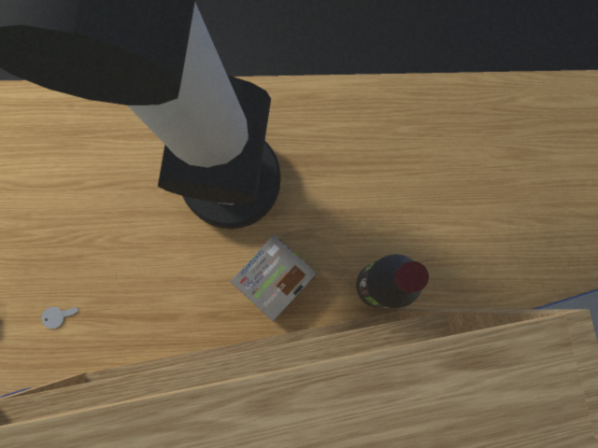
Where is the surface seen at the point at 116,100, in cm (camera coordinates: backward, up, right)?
(-36.5, 7.2, -10.6)

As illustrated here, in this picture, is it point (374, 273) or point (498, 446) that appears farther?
point (374, 273)

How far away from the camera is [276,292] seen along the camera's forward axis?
80.3 cm

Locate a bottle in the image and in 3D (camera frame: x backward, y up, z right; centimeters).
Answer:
(391, 282), at (-64.3, -6.0, 9.5)

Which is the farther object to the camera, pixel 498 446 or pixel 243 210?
pixel 243 210

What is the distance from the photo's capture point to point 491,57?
1825 mm

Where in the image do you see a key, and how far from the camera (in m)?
(56, 316), 0.818 m

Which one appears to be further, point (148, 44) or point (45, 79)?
point (45, 79)

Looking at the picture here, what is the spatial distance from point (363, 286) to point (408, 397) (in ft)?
1.405

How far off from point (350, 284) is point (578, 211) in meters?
0.328

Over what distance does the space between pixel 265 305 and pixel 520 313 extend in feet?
1.468

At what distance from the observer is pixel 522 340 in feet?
1.080

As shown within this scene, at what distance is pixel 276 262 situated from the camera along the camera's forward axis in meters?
0.808

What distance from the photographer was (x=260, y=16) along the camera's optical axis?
1.826 meters

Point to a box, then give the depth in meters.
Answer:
(273, 277), 0.805 meters

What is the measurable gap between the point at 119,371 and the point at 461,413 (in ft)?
1.896

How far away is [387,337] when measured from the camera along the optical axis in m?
0.571

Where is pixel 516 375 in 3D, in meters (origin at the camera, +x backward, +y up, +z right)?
(-0.327, -0.079, 0.113)

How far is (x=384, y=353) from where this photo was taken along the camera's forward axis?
0.327m

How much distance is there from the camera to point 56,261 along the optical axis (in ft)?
2.726
